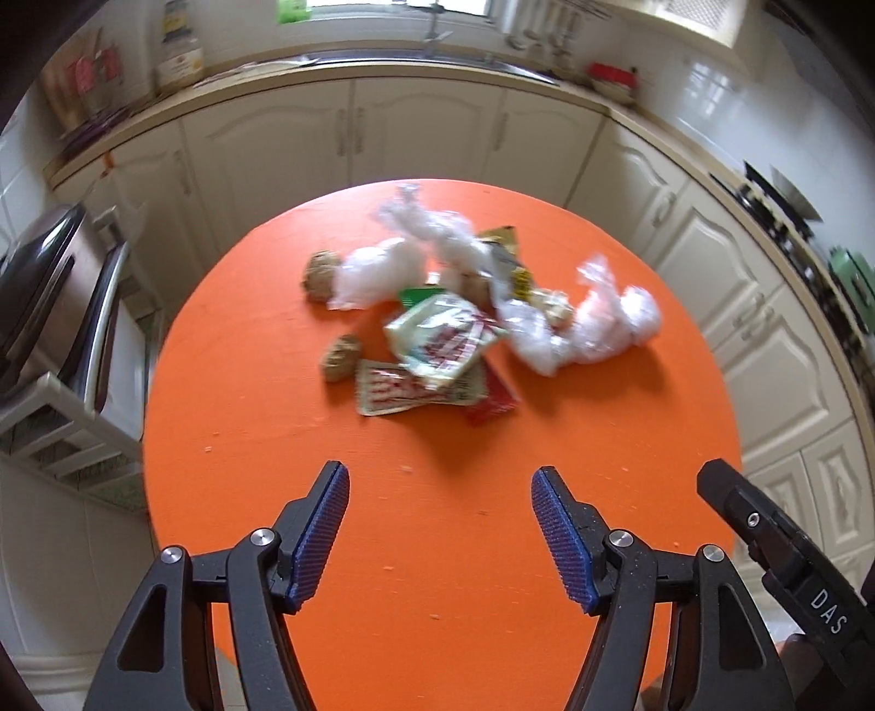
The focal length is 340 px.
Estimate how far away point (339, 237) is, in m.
0.329
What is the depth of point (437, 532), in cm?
20.6
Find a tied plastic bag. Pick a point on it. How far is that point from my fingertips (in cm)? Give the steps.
Where the fingertips would meet: at (440, 473), depth ≈ 13.1 cm
Tied plastic bag: at (372, 275), depth ≈ 25.1 cm
Ahead = object depth − fingertip depth = 25.1 − 13.1 = 12.0 cm
Right of the fingertips ≈ -5.3 cm
Down from the fingertips ≈ -11.9 cm
Distance = √(ahead² + right² + down²) = √(12.0² + (-5.3)² + (-11.9)²) = 17.7 cm
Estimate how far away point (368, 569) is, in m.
0.187
